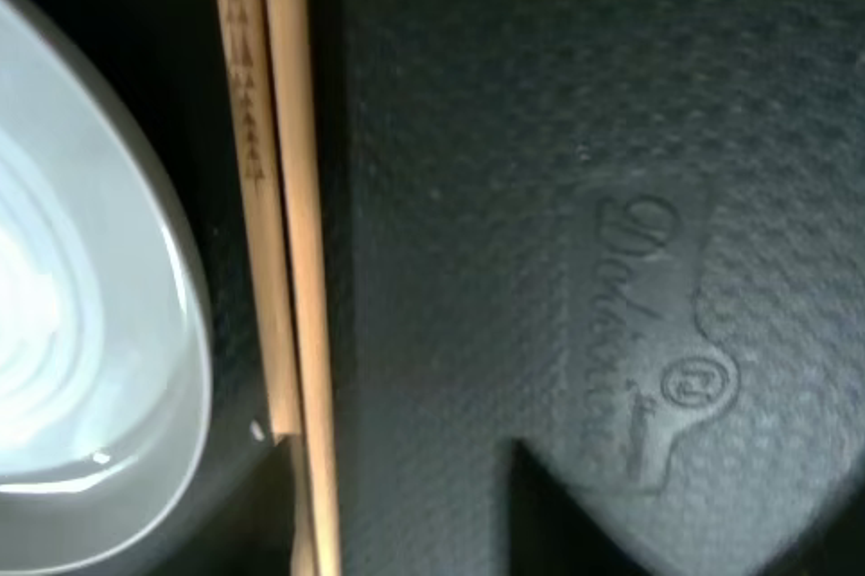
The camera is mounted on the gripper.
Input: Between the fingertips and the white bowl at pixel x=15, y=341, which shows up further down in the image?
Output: the fingertips
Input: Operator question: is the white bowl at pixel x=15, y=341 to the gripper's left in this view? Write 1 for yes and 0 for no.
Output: 1
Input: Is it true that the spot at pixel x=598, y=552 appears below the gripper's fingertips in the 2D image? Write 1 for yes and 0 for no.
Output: 1
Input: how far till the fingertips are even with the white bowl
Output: roughly 63mm
